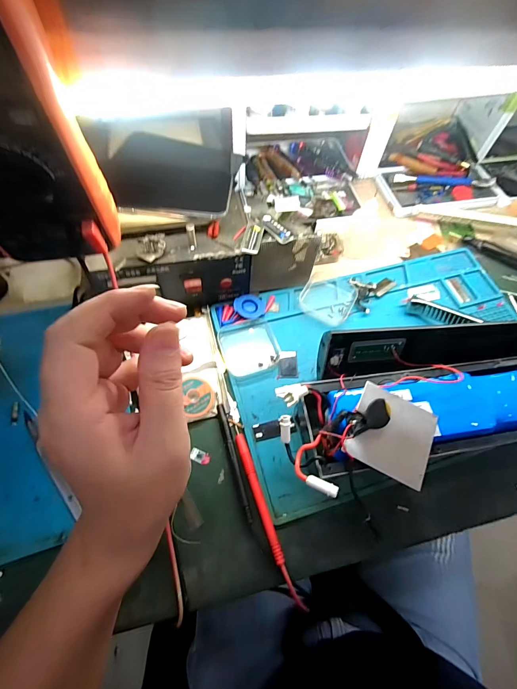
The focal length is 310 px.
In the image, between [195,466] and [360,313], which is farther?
[360,313]

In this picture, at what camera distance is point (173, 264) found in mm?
310

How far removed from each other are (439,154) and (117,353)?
586 mm

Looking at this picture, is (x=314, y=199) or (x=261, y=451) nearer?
(x=261, y=451)

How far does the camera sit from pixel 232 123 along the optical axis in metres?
0.404

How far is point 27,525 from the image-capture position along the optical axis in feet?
0.929

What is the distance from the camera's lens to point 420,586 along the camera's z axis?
495mm

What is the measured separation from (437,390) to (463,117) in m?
0.533

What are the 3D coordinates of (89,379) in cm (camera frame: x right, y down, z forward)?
(-7.5, 1.6, 13.8)

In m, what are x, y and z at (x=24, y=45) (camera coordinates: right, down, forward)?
(-0.099, -0.127, 0.133)

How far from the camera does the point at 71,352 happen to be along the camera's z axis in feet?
0.432

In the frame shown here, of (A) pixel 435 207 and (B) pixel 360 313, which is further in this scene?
(A) pixel 435 207

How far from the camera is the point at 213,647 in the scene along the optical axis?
0.440 meters

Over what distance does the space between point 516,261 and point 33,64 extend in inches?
21.43

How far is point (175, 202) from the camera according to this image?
41.6 cm

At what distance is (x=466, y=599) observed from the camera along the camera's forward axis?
50.1 cm

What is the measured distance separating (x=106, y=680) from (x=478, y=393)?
3.495 ft

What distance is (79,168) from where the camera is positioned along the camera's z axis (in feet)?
0.602

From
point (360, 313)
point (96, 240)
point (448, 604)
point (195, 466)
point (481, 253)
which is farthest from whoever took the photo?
point (448, 604)

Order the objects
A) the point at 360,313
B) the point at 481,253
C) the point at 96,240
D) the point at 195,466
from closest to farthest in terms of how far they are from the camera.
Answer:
the point at 96,240, the point at 195,466, the point at 360,313, the point at 481,253

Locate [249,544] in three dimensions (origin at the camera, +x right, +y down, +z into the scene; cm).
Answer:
(-0.8, 17.5, 27.4)

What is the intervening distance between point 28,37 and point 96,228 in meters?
0.098

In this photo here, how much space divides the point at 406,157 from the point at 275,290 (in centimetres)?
34.2
